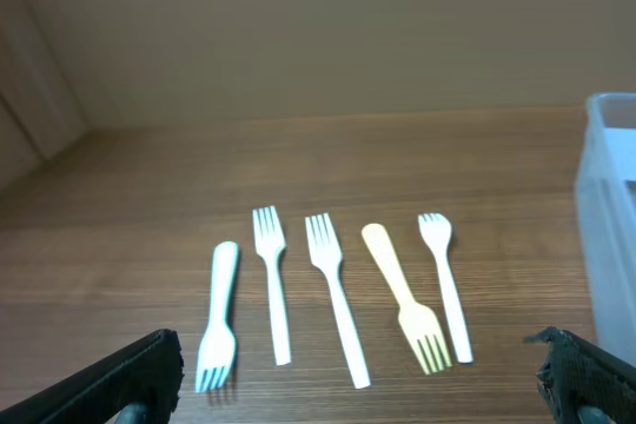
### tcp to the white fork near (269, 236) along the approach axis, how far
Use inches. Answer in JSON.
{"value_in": 10.3}

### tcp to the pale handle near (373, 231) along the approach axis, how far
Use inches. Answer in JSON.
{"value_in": 10.1}

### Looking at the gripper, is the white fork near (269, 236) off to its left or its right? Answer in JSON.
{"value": "left"}

